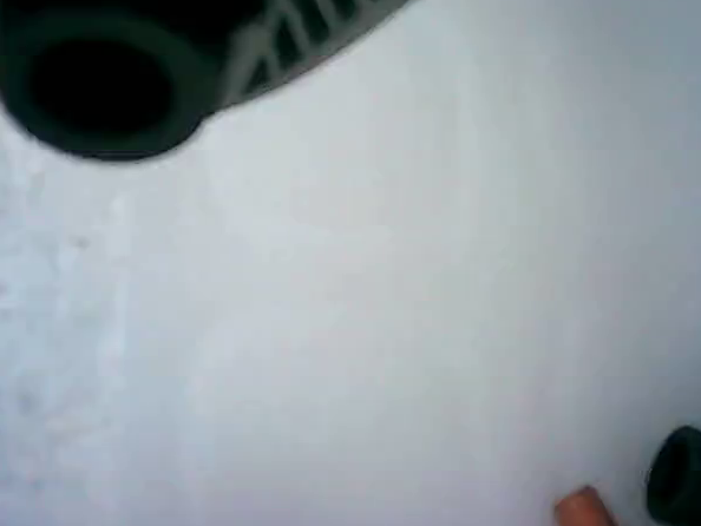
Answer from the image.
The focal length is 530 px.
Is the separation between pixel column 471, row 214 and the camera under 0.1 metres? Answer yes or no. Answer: No
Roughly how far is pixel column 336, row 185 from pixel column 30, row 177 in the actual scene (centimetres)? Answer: About 12.8 centimetres
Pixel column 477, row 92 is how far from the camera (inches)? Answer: About 8.2 inches
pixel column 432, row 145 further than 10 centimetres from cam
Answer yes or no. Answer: Yes
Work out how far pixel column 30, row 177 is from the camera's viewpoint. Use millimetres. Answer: About 221 millimetres
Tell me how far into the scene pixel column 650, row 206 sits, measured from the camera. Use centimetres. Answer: About 22.3 centimetres
